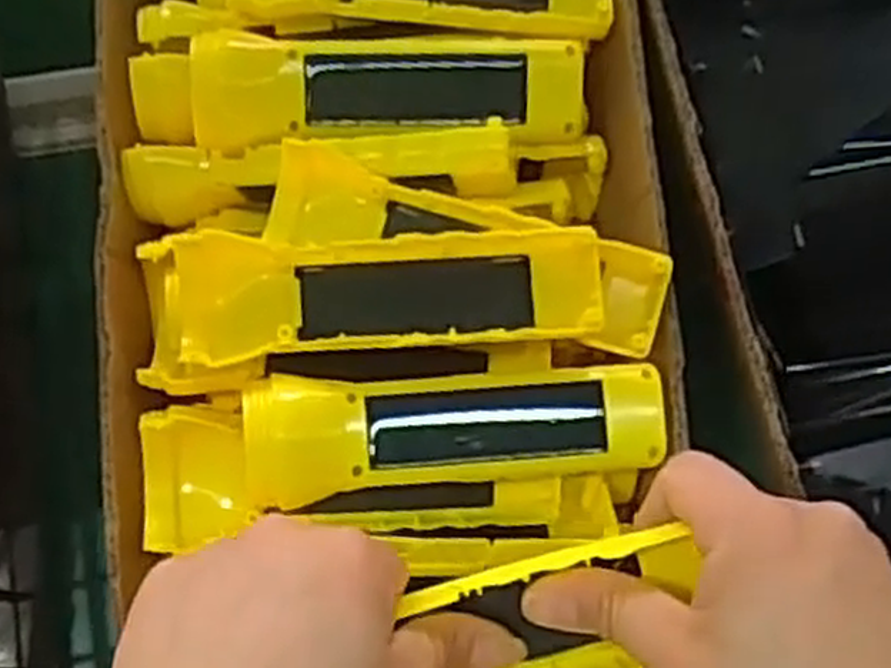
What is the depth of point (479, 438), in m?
0.412
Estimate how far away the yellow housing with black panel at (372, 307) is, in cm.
44.5
